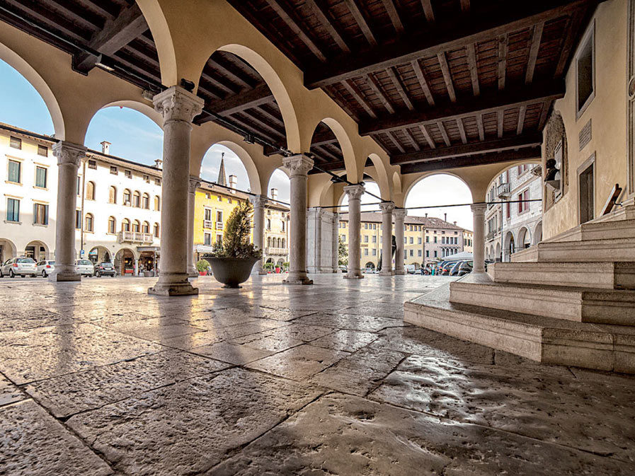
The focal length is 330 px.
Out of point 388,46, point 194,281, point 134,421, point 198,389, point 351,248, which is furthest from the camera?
point 351,248

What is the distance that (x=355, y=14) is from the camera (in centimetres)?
641

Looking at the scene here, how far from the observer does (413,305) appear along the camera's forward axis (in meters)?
3.24

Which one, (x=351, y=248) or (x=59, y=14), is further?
(x=351, y=248)

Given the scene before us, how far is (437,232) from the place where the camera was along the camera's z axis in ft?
214

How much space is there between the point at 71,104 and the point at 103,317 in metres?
7.81

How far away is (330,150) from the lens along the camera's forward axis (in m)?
15.6

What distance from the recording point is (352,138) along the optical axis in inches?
444

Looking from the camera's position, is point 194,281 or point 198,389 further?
point 194,281

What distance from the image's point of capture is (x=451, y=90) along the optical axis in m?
9.53

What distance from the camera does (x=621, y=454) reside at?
1088 millimetres

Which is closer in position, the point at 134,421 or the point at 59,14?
the point at 134,421

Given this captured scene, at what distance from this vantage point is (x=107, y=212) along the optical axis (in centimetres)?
2659

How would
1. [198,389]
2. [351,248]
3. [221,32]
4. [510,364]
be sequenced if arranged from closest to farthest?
[198,389], [510,364], [221,32], [351,248]

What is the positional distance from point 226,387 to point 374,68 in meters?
7.84

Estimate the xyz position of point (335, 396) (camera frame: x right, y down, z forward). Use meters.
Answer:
(0.08, 0.72, 1.49)

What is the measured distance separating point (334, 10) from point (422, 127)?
6990 millimetres

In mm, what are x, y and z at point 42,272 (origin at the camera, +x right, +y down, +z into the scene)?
(-17071, 2147, 19237)

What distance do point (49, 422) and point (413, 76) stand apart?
400 inches

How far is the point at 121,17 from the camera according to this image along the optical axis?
6.57 metres

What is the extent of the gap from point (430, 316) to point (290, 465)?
2.33 m

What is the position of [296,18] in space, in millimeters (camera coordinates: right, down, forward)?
(-454, -4549, 6711)

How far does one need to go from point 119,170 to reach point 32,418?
1231 inches
